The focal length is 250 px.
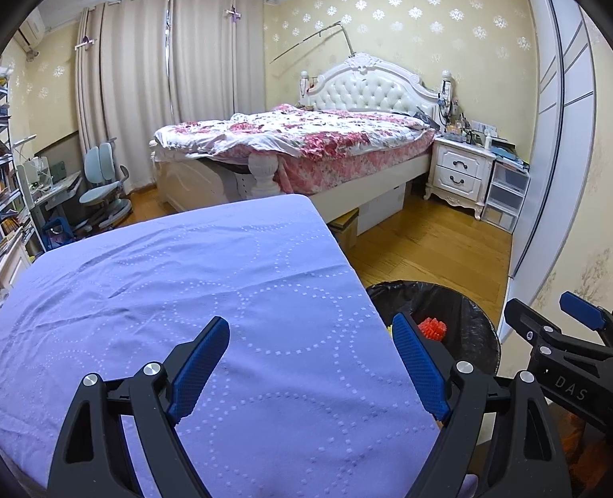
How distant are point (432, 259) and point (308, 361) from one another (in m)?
1.261

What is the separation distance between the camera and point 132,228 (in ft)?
1.361

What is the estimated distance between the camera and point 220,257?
32.0 cm

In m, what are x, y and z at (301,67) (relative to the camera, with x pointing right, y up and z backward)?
(-0.074, 2.407, -2.593)

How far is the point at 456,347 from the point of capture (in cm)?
36.3

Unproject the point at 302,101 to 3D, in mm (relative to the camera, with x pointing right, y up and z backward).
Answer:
(-57, 1922, -2785)

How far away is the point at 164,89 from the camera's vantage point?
6.461 feet

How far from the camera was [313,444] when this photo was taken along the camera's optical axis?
131 mm

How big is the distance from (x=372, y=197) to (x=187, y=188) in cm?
112.6

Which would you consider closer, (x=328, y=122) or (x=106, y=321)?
(x=106, y=321)

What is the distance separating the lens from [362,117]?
5.441 feet

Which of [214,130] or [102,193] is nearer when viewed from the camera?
[214,130]

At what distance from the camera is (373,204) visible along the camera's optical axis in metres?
1.392

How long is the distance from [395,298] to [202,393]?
1.224 ft

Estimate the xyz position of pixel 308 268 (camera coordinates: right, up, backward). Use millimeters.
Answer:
(3, -23, -291)

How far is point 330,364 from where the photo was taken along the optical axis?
18.7 cm

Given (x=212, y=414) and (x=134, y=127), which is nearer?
(x=212, y=414)

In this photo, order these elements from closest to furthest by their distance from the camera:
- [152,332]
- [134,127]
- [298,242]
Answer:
[152,332]
[298,242]
[134,127]

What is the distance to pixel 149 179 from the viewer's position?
237.5cm

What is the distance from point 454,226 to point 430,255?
50.0 centimetres

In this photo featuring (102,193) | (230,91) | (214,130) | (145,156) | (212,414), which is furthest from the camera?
(230,91)

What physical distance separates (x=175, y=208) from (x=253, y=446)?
211.7 centimetres

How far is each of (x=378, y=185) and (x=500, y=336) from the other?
1003mm
